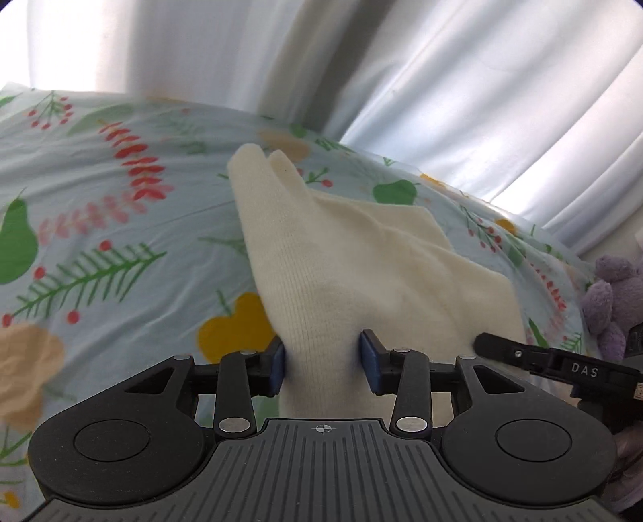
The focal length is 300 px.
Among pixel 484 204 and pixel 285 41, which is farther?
pixel 484 204

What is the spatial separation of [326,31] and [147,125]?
0.223 m

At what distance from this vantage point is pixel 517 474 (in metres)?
0.039

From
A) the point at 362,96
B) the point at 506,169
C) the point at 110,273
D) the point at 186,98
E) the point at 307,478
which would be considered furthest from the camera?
the point at 506,169

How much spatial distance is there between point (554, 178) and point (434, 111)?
31.8cm

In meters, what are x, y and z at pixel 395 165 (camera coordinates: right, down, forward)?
(0.115, -0.158, 0.448)

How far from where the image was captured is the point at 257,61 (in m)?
0.295

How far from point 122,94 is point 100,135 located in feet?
0.311

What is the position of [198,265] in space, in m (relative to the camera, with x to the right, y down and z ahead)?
(-0.092, 0.000, 0.211)

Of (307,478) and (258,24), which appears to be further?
(258,24)

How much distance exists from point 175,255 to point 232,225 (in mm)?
56

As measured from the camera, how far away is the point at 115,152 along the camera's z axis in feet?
0.739

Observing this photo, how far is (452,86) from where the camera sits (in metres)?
0.336

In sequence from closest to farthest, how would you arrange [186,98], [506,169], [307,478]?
1. [307,478]
2. [186,98]
3. [506,169]

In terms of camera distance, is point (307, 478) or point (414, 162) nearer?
point (307, 478)

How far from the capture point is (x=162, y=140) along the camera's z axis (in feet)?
0.835

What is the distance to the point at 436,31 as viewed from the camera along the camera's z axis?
26.7 centimetres

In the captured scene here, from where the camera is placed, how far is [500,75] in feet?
1.009

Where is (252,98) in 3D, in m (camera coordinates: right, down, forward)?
(-0.090, -0.215, 0.338)

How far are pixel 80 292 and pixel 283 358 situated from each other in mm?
157

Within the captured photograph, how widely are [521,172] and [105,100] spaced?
672mm

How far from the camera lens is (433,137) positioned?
16.57 inches

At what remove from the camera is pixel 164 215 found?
0.220 m
